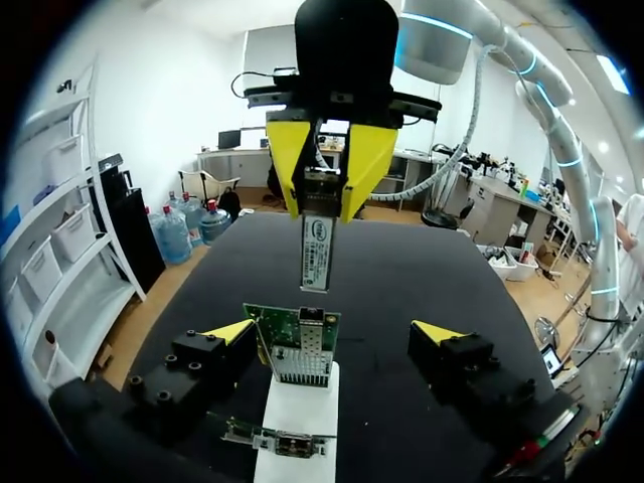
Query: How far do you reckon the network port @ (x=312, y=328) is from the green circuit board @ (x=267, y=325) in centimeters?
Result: I get 3cm.
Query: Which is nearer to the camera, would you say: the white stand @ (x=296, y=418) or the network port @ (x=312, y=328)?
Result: Pretty sure it's the network port.
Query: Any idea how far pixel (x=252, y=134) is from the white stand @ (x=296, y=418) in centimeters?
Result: Close to 315cm.
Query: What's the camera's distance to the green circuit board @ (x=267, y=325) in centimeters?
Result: That's 14cm.
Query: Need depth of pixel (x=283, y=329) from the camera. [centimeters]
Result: Somewhere near 14cm.
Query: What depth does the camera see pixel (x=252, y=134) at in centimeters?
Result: 254cm.
